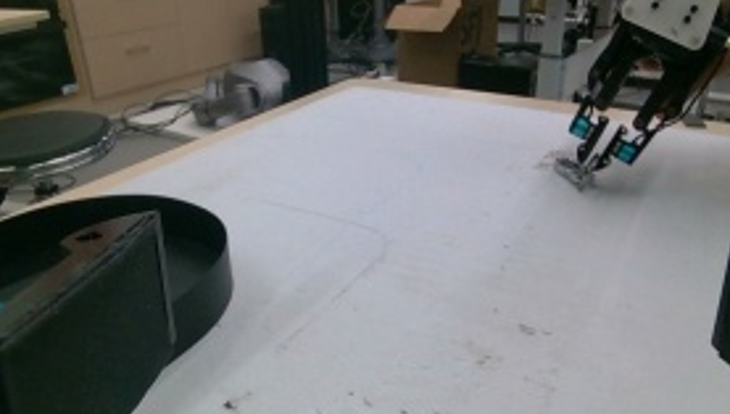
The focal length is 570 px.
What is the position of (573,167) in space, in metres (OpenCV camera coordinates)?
(0.170, -0.032, 0.460)

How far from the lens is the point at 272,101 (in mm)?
2437

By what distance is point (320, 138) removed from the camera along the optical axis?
1.820 ft

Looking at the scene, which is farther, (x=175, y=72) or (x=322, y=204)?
(x=175, y=72)

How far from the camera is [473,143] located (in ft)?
1.736

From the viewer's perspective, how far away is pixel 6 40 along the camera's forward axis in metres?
2.467

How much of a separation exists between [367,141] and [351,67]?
121.72 inches

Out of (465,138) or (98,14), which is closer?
(465,138)

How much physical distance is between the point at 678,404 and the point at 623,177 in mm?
251

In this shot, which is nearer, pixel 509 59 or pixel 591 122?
pixel 591 122

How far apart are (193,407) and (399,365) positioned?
0.302 ft

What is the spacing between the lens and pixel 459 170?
47.4 cm

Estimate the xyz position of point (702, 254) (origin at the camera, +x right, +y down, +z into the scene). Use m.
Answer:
(0.209, 0.029, 0.345)

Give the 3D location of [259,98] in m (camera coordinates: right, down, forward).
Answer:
(-0.442, -0.457, 2.432)

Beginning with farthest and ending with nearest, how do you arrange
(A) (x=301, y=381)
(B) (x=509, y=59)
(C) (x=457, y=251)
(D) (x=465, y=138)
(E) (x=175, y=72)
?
(E) (x=175, y=72), (B) (x=509, y=59), (D) (x=465, y=138), (C) (x=457, y=251), (A) (x=301, y=381)

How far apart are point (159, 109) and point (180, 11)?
0.601 metres

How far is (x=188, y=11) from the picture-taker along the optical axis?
122.02 inches

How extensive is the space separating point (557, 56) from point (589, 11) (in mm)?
872

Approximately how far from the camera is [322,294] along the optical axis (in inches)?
12.56

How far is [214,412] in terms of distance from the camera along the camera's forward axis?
0.244 m

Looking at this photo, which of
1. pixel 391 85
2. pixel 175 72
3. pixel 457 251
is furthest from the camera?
pixel 175 72

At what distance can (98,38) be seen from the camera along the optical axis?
273.4 centimetres

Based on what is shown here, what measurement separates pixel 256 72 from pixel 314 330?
228.7 centimetres
